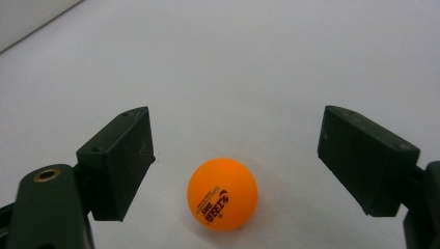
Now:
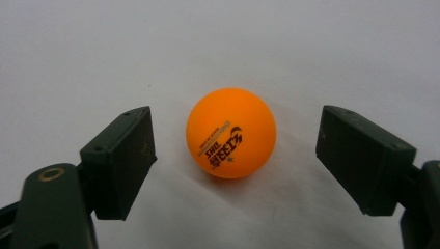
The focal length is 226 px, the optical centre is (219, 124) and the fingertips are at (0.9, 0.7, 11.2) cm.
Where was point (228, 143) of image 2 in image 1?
[218, 203]
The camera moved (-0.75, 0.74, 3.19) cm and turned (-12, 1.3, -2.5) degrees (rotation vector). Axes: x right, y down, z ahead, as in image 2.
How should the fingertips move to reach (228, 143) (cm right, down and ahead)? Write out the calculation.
Match in image 1: (218, 203)
Lens distortion: small
Without the rotation = (218, 203) rotated by (12, -1.3, 2.5) degrees = (211, 153)
Parallax in x = 211 - 228 = -17 px
Pixels from centre = 211 - 219 = -8 px
Depth = (focal length × move right - pixels from centre × move ahead) / parallax = (226 × (-0.75) - (-8) × 3.19) / (-17) = (-169.5 - (-25.52)) / (-17) = -143.98 / (-17) = 8.5 cm
Right of the camera = (x - centre x) × depth / focal length = (228 - 219) × 8.5 / 226 = 0.3 cm
Down from the camera = (y - centre y) × depth / focal length = (143 - 124) × 8.5 / 226 = 0.7 cm
From the fingertips = (right, down, depth) - fingertips = (0.3, 0.7, 8.5) - (0.9, 0.7, 11.2) = (-0.6, 0.0, -2.7) cm
Is that point where the fingertips would close? maybe
